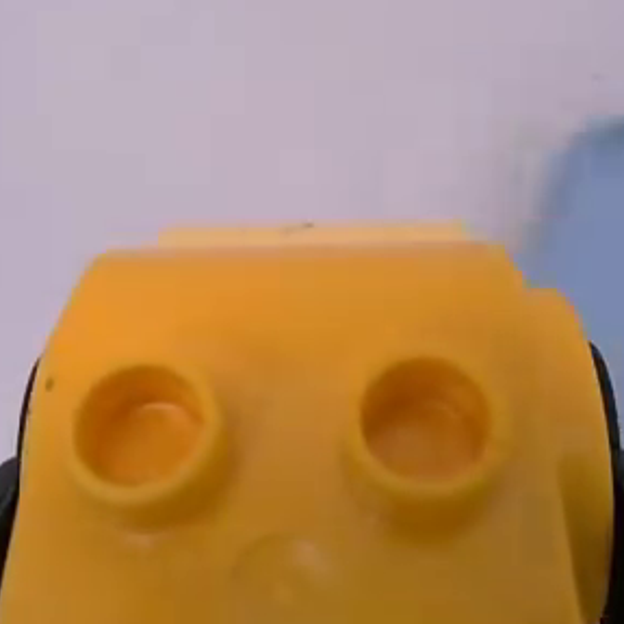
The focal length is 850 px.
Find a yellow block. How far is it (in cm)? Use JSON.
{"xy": [317, 464], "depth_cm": 6.8}
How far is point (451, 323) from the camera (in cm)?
7.6
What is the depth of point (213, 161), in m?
0.266
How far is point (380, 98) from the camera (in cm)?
28.3
